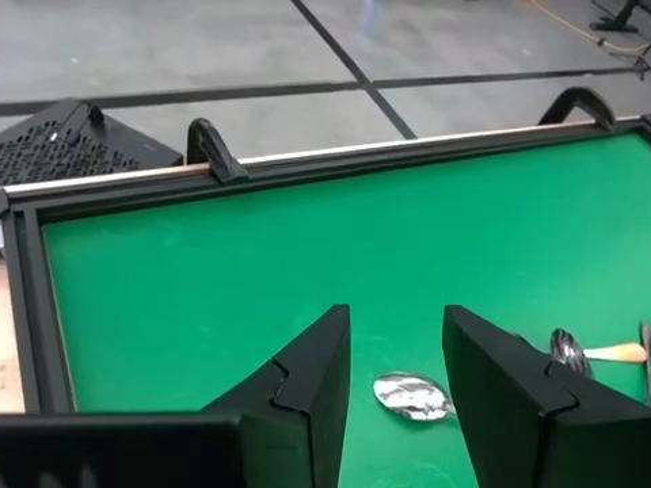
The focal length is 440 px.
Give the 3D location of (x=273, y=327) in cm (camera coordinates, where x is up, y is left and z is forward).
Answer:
(-6.1, 3.7, 32.3)

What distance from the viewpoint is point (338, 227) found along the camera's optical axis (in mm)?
402

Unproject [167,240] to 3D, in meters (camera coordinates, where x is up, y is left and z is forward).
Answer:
(0.003, 0.122, 0.351)

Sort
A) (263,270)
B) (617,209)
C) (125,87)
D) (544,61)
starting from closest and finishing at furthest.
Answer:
(263,270) → (617,209) → (125,87) → (544,61)

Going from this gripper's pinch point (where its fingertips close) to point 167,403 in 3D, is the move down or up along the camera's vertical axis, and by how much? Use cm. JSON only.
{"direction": "down", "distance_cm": 7.7}

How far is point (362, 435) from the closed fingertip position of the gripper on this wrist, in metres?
0.207

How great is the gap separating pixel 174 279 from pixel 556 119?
644 millimetres

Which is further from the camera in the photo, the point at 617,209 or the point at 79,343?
the point at 617,209

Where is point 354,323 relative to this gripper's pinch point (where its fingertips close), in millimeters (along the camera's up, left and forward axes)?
(-42, -5, 233)

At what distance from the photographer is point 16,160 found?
701 mm

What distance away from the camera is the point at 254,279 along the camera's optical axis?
13.60 inches

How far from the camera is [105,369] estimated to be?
27.9cm

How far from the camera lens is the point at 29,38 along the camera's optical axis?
180.4cm

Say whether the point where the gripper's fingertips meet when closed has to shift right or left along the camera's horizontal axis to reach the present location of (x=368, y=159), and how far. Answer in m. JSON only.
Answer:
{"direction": "right", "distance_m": 0.027}

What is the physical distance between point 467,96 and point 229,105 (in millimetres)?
1280

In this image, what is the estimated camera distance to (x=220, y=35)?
2128 mm

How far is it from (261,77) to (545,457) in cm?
209.6

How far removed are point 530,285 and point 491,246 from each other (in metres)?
0.054

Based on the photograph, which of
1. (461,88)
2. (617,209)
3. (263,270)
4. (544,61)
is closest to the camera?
(263,270)

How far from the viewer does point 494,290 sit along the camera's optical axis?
0.396 meters

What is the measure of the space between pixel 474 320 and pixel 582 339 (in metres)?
0.361

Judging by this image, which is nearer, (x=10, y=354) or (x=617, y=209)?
(x=10, y=354)

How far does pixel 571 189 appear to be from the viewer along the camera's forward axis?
1.755ft

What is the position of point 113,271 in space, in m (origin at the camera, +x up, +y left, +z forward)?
(-0.020, 0.151, 0.324)

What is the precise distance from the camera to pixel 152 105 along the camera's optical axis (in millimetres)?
1711

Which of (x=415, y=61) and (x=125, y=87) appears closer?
(x=125, y=87)

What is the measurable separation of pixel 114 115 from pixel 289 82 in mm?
758
